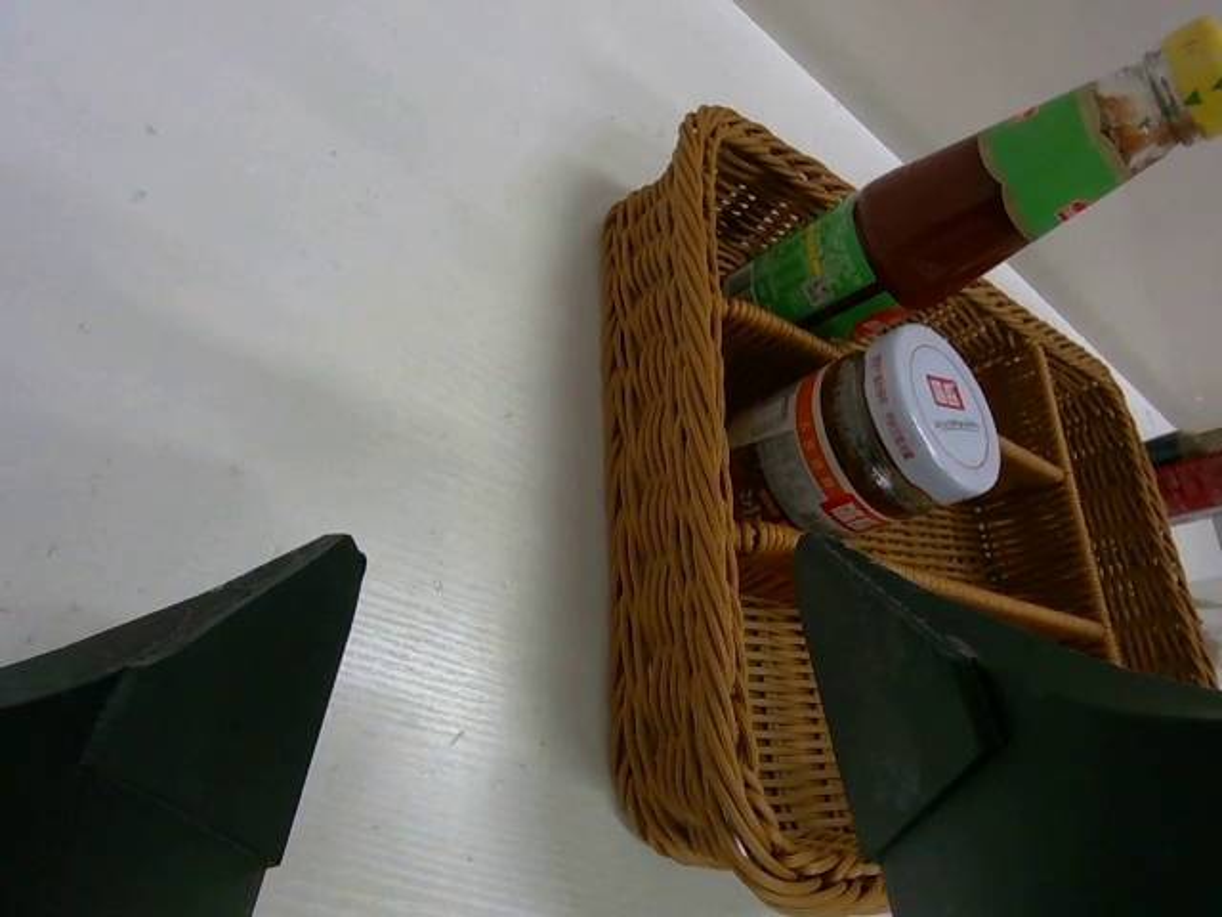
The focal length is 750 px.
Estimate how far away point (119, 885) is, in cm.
7.9
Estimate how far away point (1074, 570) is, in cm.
38.3
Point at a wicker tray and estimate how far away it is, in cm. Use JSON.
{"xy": [728, 778], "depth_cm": 19.6}
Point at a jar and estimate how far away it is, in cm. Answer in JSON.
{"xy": [884, 438], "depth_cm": 23.4}
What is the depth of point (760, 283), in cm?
30.6
